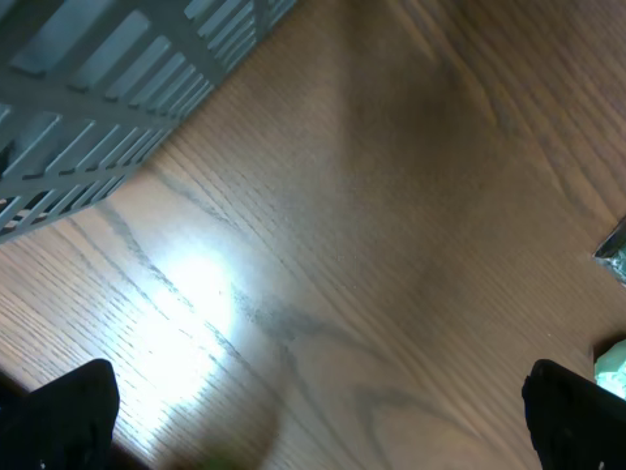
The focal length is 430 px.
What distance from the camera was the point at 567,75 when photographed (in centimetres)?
29.9

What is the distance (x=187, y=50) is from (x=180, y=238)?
0.174 metres

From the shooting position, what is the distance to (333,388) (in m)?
0.328

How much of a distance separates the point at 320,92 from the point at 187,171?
0.109 meters

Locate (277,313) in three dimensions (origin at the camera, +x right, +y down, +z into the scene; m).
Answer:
(-0.027, 0.059, 0.319)

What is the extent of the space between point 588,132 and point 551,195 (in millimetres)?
52

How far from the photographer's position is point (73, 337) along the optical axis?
316mm

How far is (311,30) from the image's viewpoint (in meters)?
0.290

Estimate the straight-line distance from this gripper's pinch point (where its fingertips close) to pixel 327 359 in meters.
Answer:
0.238

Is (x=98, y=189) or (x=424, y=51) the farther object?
(x=424, y=51)

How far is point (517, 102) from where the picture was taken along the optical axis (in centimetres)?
30.1

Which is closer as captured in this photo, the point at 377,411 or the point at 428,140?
the point at 428,140

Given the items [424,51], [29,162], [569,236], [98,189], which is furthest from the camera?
[569,236]

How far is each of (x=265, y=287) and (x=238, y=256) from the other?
31 millimetres

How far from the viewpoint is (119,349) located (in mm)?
318

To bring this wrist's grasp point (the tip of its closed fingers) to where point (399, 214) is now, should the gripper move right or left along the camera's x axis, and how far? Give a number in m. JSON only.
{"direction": "right", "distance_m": 0.063}

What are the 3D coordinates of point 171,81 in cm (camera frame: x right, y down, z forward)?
(-5.8, -6.2, 17.3)

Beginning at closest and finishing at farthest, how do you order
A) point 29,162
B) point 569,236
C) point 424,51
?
point 29,162, point 424,51, point 569,236

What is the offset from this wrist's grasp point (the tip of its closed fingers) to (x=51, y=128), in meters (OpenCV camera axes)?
(-0.074, -0.064, 0.025)

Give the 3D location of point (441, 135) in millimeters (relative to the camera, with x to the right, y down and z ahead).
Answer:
(92, -72, 303)

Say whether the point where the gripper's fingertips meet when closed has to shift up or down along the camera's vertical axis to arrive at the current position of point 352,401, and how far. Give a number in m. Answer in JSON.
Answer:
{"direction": "down", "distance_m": 0.096}

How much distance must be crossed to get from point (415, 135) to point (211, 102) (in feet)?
0.476

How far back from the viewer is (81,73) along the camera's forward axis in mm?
108

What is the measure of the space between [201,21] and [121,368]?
0.883ft

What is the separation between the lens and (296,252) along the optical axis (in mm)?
312

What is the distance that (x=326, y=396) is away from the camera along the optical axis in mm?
329
